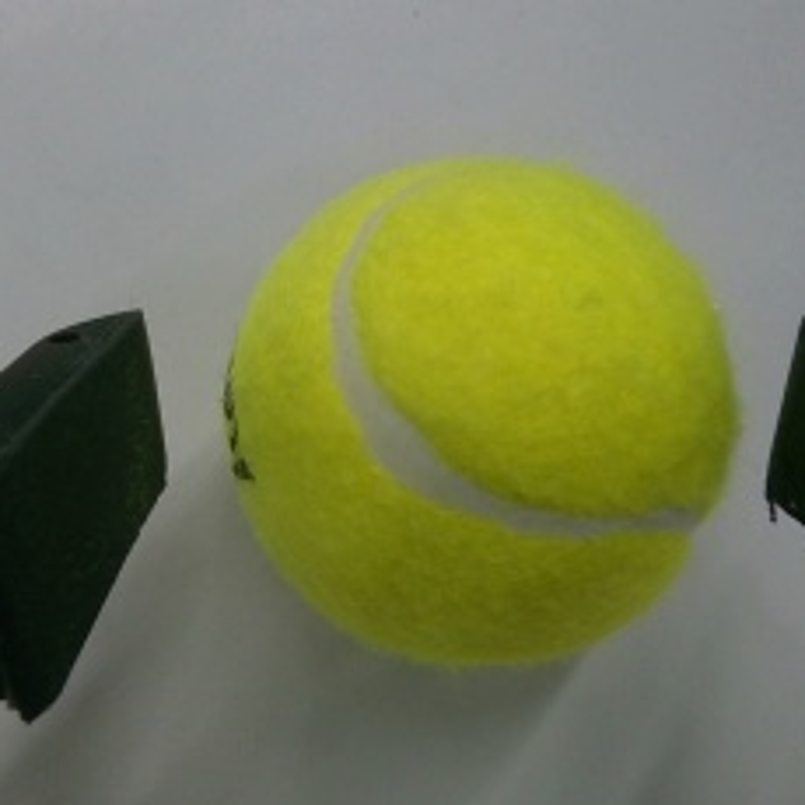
Query: Looking at the picture, what's the actual width of the tennis ball?
Result: Approximately 5.7 cm.
